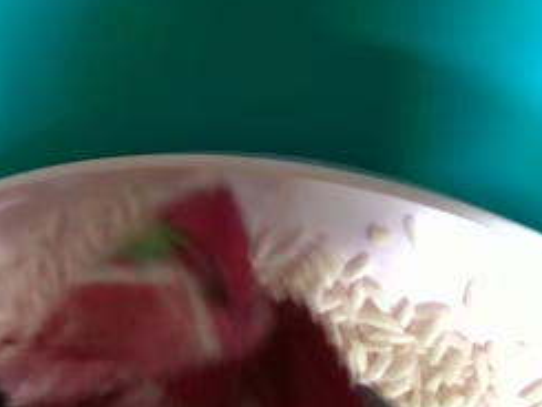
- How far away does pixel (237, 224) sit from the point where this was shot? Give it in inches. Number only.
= 4.0
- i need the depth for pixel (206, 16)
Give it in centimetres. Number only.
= 10.3
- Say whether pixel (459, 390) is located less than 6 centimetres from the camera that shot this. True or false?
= False.
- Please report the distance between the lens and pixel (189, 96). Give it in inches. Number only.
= 4.3
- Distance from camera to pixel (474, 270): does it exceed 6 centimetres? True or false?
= True.
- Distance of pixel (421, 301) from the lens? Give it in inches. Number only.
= 4.3
